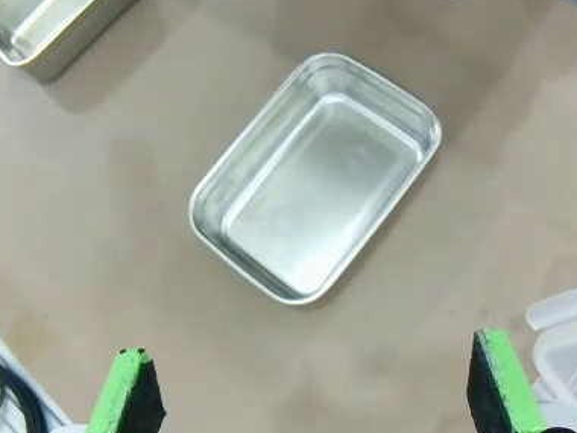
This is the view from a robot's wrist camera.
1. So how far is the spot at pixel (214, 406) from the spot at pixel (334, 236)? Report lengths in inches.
approximately 6.6 in
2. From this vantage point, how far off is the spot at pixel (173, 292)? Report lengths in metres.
approximately 0.458 m
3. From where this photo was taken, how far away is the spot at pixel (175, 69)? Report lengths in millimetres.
approximately 517 mm
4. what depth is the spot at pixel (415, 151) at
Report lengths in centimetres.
approximately 45.3 cm
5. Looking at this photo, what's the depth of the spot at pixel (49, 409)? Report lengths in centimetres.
approximately 59.8 cm
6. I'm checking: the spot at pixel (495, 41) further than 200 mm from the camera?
yes
